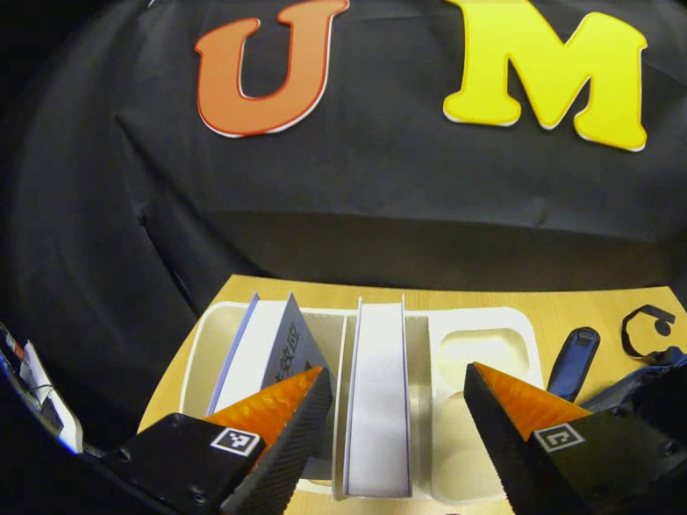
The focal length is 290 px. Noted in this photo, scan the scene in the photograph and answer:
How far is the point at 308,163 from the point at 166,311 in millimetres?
629

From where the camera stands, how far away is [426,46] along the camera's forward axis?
30.4 cm

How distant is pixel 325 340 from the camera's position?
298 mm

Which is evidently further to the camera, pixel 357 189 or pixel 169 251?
pixel 169 251

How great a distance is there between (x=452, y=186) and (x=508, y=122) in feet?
0.523

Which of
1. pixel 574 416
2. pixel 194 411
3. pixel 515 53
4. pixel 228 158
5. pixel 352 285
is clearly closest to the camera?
pixel 574 416

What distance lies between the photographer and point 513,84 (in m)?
0.299

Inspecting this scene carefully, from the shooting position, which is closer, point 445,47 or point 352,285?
point 445,47

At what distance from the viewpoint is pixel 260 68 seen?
1.257ft

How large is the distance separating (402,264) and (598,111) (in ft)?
1.669

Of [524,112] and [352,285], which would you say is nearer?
[524,112]

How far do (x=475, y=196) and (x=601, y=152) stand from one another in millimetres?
265

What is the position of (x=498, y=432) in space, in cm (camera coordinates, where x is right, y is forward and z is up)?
(5.6, 7.7, -8.0)

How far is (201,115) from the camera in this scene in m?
0.445

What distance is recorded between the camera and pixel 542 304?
18.13 inches

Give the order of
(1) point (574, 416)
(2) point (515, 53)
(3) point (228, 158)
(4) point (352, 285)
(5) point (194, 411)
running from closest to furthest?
(1) point (574, 416), (5) point (194, 411), (2) point (515, 53), (3) point (228, 158), (4) point (352, 285)

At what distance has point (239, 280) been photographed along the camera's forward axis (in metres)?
0.633

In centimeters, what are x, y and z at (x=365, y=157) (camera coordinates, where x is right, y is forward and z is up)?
(3.1, 44.1, 18.9)

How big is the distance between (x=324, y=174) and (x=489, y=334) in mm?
388

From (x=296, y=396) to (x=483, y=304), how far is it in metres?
0.487

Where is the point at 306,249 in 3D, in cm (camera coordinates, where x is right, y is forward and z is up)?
(-7.7, 57.7, 1.8)

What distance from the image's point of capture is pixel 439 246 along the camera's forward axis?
0.497 meters

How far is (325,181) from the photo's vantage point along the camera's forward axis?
481 millimetres
